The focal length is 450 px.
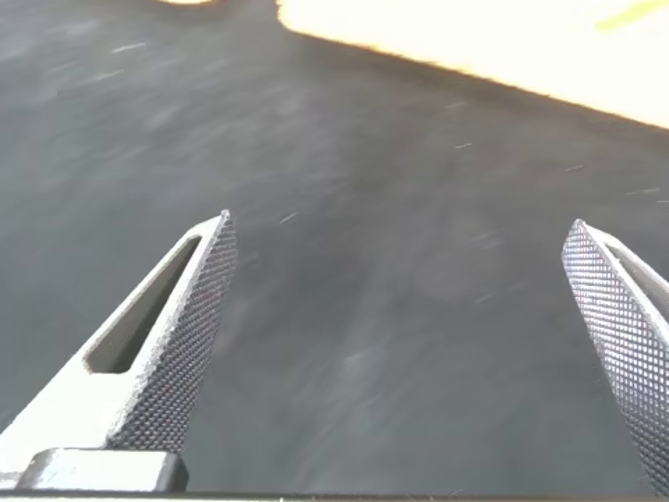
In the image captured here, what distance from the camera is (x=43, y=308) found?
0.380m

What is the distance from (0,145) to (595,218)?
0.534 m

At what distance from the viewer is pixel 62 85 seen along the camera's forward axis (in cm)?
46.5

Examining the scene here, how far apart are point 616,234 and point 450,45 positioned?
20.8 centimetres

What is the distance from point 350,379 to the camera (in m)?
0.329

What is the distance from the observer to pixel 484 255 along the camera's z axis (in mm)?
348

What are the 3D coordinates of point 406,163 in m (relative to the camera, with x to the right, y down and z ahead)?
(0.062, -0.074, 0.384)

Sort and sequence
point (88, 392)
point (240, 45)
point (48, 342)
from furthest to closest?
point (240, 45), point (48, 342), point (88, 392)

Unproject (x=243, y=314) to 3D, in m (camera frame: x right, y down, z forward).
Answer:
(-0.070, 0.049, 0.357)

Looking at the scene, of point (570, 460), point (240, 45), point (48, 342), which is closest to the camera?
point (570, 460)

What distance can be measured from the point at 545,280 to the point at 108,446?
0.327 meters

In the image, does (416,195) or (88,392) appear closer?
(88,392)

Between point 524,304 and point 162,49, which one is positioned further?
point 162,49

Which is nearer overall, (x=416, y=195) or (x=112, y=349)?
(x=112, y=349)

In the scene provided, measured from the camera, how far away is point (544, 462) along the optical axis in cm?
29.2

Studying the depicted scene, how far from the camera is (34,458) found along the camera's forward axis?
71 millimetres

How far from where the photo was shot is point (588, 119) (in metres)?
0.371

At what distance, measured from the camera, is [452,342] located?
0.328 meters

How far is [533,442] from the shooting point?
297 millimetres

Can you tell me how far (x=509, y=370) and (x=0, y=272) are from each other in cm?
41.8

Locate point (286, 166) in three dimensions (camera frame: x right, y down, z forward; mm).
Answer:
(-41, -73, 398)

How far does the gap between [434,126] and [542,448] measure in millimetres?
268

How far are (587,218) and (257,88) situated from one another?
31.2 centimetres
